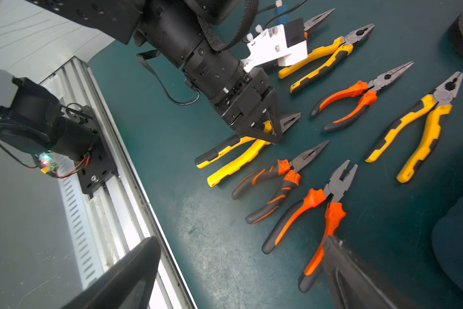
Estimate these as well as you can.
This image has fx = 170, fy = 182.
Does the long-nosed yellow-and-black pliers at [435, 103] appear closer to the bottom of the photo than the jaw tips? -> no
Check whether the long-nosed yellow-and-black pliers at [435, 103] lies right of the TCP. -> yes
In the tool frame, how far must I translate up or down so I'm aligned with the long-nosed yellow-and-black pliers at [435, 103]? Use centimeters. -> 3.4 cm up
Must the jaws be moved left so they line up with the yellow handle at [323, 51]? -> no
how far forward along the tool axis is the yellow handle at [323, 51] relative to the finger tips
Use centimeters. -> approximately 29.2 cm
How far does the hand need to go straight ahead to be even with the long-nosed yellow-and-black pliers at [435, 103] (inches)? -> approximately 7.2 in
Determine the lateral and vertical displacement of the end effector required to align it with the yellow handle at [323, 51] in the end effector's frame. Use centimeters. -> 14.9 cm right / 9.7 cm up
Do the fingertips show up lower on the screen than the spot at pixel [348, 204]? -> yes
